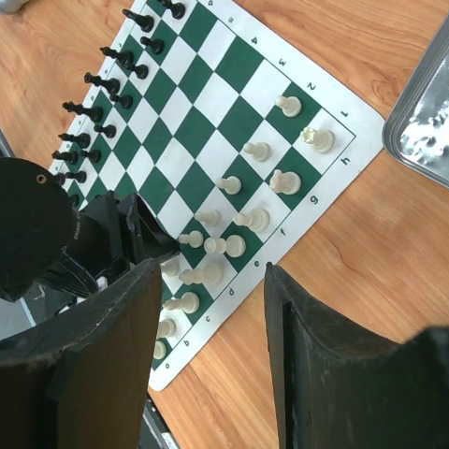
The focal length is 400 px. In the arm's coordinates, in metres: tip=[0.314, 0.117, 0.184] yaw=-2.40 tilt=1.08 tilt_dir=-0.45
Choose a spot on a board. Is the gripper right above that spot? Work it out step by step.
Board: at (202, 111)
Where the gripper would land: (358, 263)
Error right in the image: about -0.143 m
Error up in the image: about 0.143 m
Image right, in the arm's axes = (cos(yaw), sin(yaw)) = (cos(-2.40), sin(-2.40)) = (-0.737, -0.675)
Image up, in the arm's axes = (-sin(yaw), cos(yaw)) = (0.675, -0.737)
Move = error right * image right + error up * image up = -0.143 * (-0.737, -0.675) + 0.143 * (0.675, -0.737) = (0.202, -0.009) m
Target = tip + move = (0.314, 0.117) + (0.202, -0.009) = (0.516, 0.108) m
Length of the move = sqrt(0.202^2 + (-0.009)^2) = 0.202 m
Lined up (within 0.02 m)? 0.202 >= 0.02, so no
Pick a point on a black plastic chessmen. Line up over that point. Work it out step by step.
Black plastic chessmen: at (144, 21)
Where the gripper would land: (358, 263)
Error right in the image: about -0.214 m
Error up in the image: about 0.256 m
Image right, in the arm's axes = (cos(yaw), sin(yaw)) = (cos(-2.40), sin(-2.40)) = (-0.737, -0.675)
Image up, in the arm's axes = (-sin(yaw), cos(yaw)) = (0.675, -0.737)
Move = error right * image right + error up * image up = -0.214 * (-0.737, -0.675) + 0.256 * (0.675, -0.737) = (0.331, -0.044) m
Target = tip + move = (0.314, 0.117) + (0.331, -0.044) = (0.645, 0.073) m
Length of the move = sqrt(0.331^2 + (-0.044)^2) = 0.334 m
Lined up before the move (within 0.02 m)? 0.334 >= 0.02, so no
